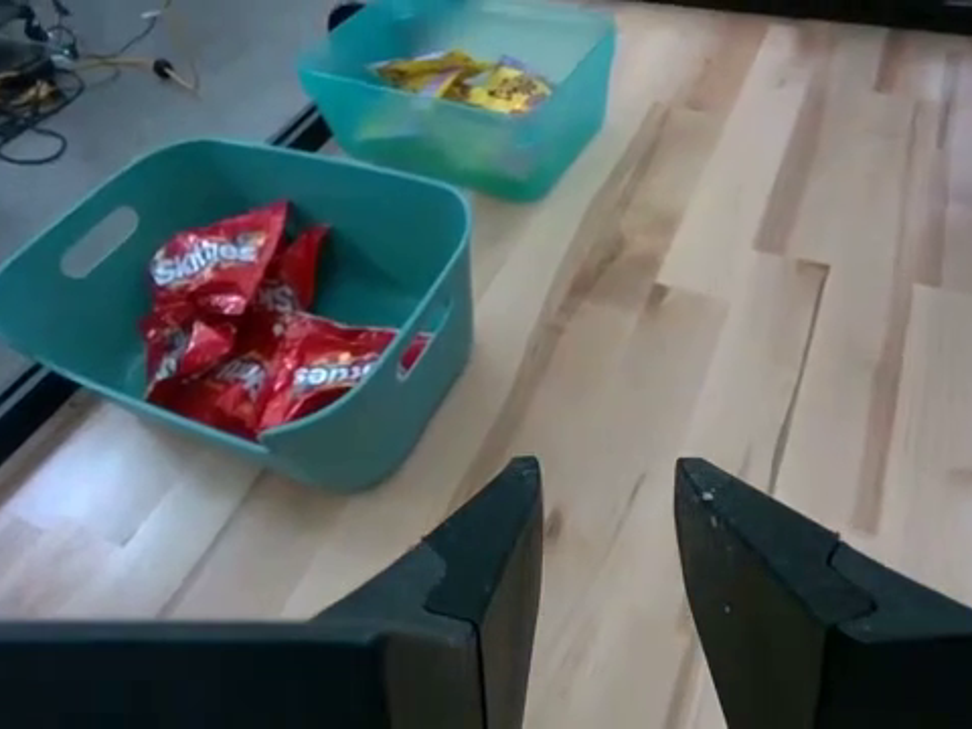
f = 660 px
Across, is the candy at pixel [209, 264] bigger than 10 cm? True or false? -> False.
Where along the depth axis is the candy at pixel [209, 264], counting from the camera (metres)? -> The depth is 0.334 m.
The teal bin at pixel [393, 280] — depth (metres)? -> 0.364 m or so.
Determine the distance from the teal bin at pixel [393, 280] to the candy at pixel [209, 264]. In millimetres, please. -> Approximately 93 mm.
